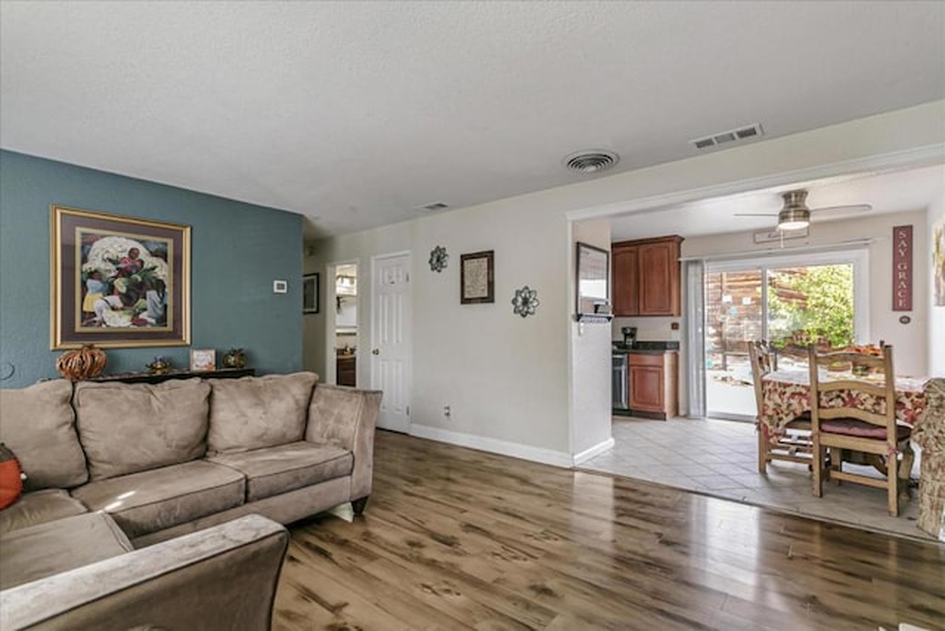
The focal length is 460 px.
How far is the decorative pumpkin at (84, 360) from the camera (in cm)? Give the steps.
Edge pixels: (56, 362), (107, 362)
Physical span ≈ 35.3 cm
Apparent span = 107 - 56 = 51 px
Depth = focal length × physical span / apparent span = 460 × 35.3 / 51 = 318.4 cm
